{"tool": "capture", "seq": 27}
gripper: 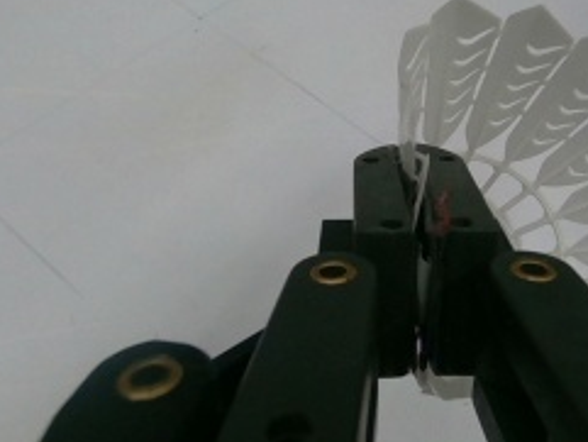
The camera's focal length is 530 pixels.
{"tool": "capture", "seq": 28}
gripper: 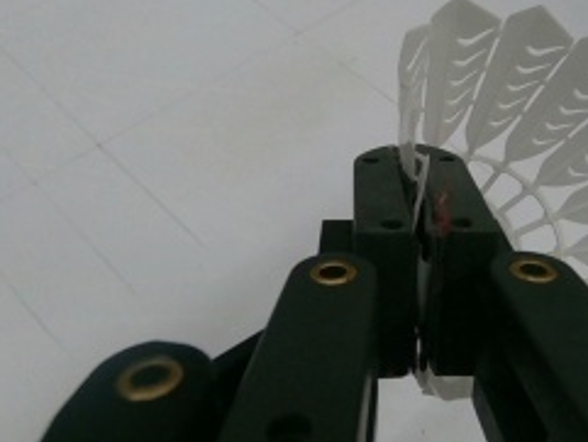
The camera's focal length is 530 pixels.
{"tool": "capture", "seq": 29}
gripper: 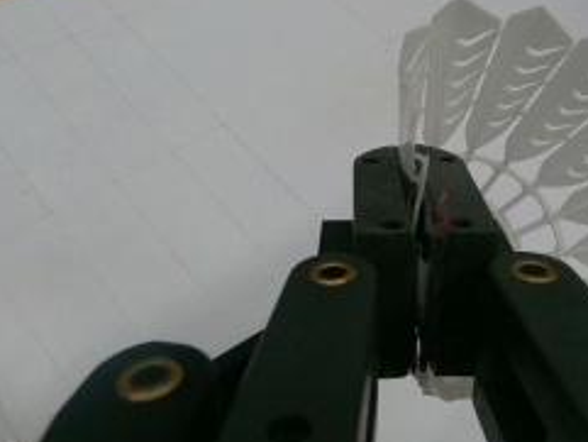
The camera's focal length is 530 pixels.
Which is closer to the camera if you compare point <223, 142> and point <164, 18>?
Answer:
point <223, 142>
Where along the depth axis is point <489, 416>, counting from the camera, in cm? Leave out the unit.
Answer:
7.7
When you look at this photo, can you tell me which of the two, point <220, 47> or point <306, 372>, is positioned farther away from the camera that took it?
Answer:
point <220, 47>
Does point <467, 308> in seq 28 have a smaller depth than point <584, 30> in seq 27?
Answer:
yes
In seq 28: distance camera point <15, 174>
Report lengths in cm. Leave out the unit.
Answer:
24.1
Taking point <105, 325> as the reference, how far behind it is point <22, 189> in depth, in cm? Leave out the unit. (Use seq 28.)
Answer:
3.4
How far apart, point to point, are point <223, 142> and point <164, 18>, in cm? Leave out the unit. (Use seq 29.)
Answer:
10.4
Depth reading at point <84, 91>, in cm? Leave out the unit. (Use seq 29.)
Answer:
29.1
